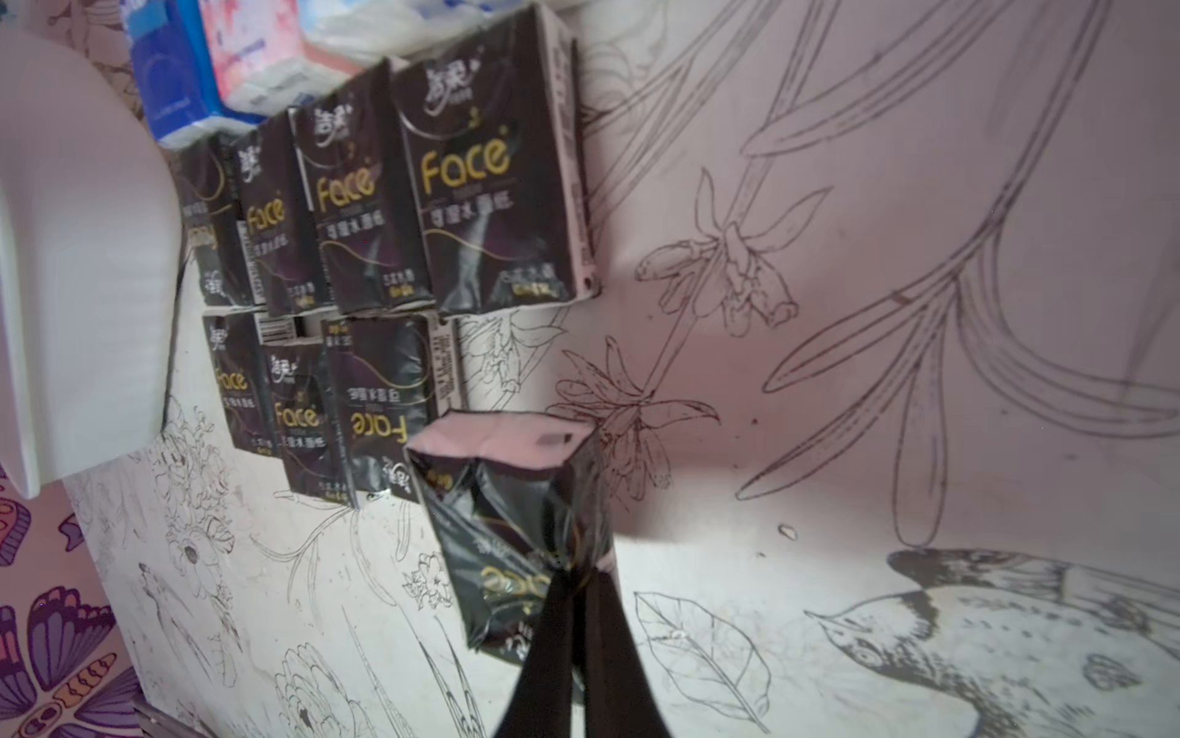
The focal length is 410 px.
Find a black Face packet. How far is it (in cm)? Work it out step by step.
Pixel: (391, 355)
Edges: (386, 316), (409, 499)
Apparent span = sqrt((409 - 386)^2 + (499 - 316)^2) = 184 px
Actual span ≈ 6.0 cm
Depth = focal length * actual span / apparent span = 410 * 6.0 / 184 = 13.4 cm
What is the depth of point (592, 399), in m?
0.129
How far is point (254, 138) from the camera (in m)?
0.147
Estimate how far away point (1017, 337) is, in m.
0.081
